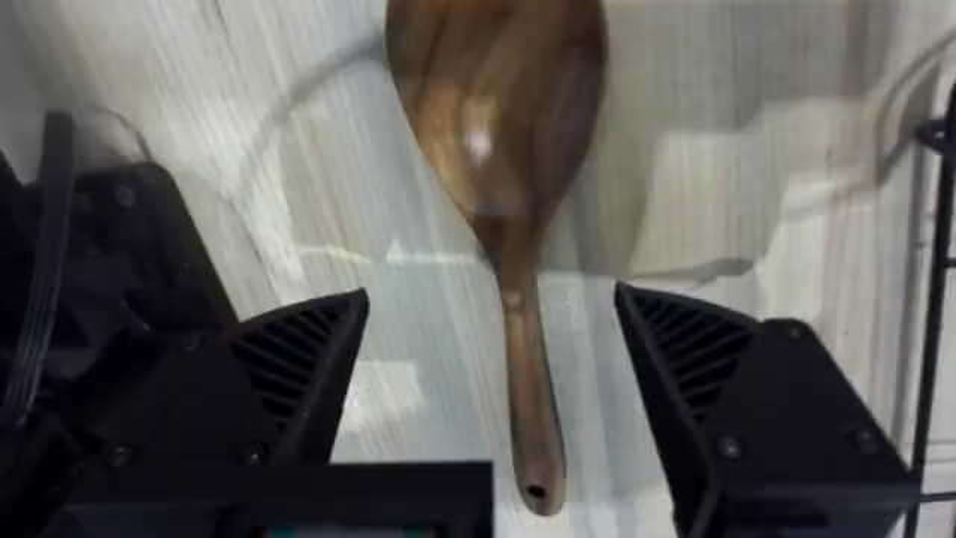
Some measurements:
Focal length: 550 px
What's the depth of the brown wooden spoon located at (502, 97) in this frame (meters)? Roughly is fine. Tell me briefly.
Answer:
Roughly 0.17 metres from the viewpoint.
